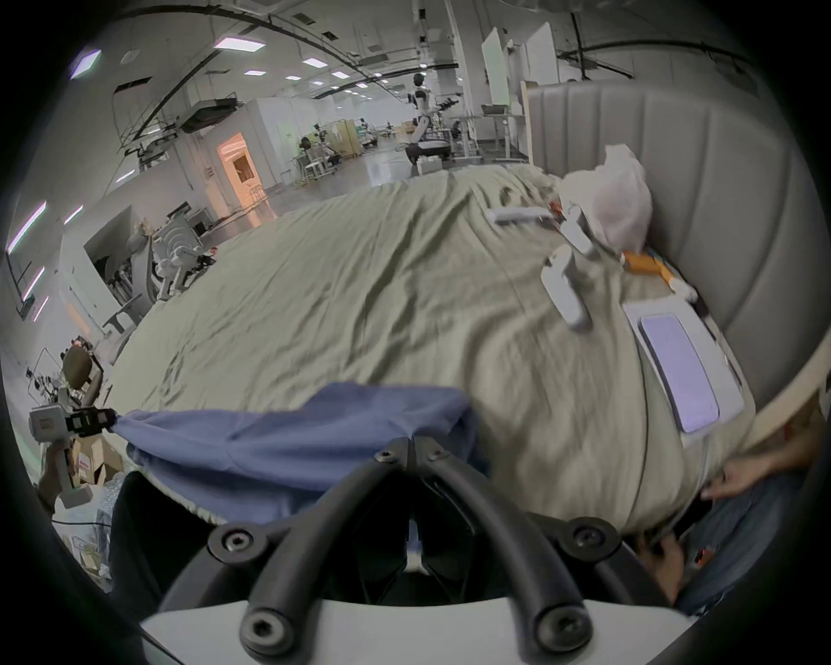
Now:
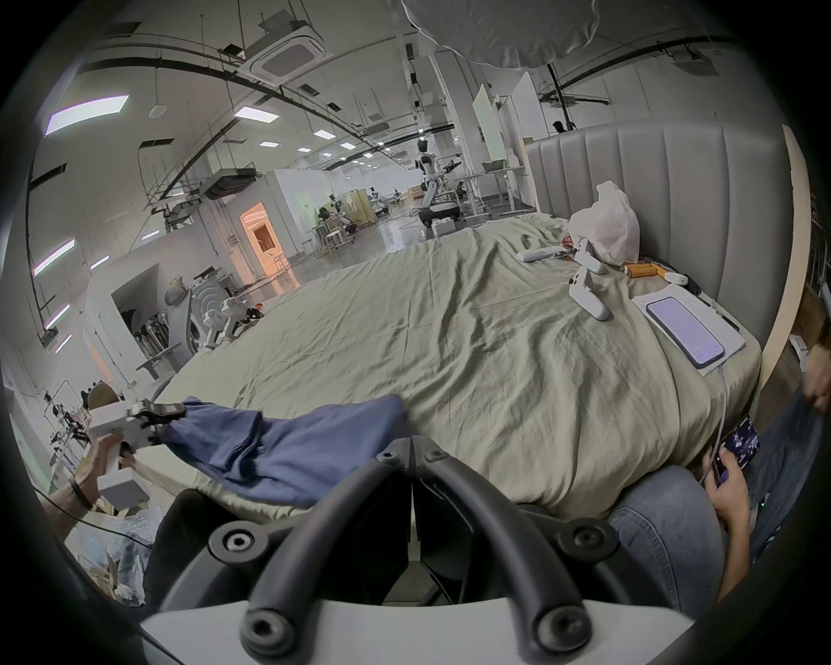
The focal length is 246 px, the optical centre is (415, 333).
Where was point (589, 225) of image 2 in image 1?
[586, 193]
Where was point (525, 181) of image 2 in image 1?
[524, 129]
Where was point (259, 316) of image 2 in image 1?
[210, 263]
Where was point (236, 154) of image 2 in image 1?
[216, 84]
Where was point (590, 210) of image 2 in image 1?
[591, 174]
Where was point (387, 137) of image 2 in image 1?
[385, 68]
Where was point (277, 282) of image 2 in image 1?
[253, 214]
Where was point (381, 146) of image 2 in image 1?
[377, 77]
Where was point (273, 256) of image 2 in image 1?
[251, 187]
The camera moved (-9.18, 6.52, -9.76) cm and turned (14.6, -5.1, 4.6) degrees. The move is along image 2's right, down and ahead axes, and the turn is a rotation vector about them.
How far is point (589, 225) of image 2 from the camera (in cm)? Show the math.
In image 1: (586, 193)
Lens distortion: too large to triangulate
Depth ≈ 46.4 cm
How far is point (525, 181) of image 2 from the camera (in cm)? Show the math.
In image 1: (524, 129)
Lens distortion: too large to triangulate
Depth ≈ 304.1 cm
